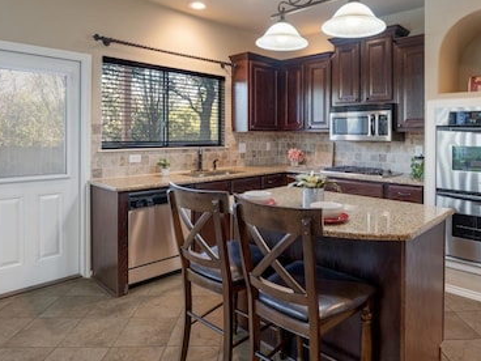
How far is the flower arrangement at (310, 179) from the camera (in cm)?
204.0
